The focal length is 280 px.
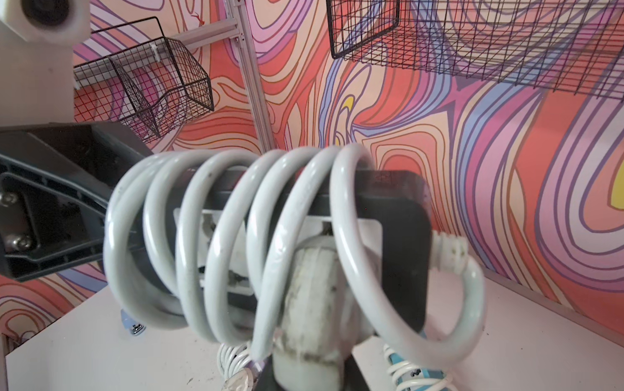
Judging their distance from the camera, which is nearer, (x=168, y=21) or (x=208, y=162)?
(x=208, y=162)

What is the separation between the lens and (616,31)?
321mm

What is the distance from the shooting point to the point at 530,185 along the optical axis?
0.45m

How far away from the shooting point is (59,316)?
2.025 ft

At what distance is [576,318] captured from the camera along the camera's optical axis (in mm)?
459

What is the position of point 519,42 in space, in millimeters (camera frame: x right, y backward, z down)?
(272, -380, -186)

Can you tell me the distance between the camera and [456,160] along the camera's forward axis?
1.703ft

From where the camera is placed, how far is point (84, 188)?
12.4 cm

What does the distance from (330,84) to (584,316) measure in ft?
2.01

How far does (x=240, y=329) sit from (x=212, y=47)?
0.72 m

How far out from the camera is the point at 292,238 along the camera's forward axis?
8.3cm

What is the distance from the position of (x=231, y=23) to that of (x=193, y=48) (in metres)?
0.11

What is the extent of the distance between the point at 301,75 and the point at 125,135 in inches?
21.88

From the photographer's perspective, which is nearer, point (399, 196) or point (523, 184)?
point (399, 196)

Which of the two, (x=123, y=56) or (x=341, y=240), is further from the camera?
(x=123, y=56)

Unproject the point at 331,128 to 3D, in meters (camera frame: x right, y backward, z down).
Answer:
(0.044, -0.686, -0.150)

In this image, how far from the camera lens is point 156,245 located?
0.331 feet

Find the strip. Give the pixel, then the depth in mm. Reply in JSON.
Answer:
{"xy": [402, 217], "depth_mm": 85}
